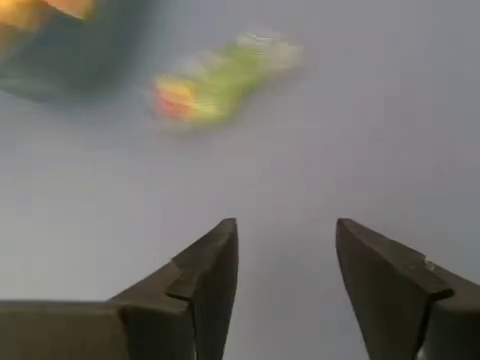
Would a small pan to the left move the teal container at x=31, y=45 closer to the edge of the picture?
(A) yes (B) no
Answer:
(B)
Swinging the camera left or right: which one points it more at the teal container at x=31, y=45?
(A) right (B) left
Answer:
(B)
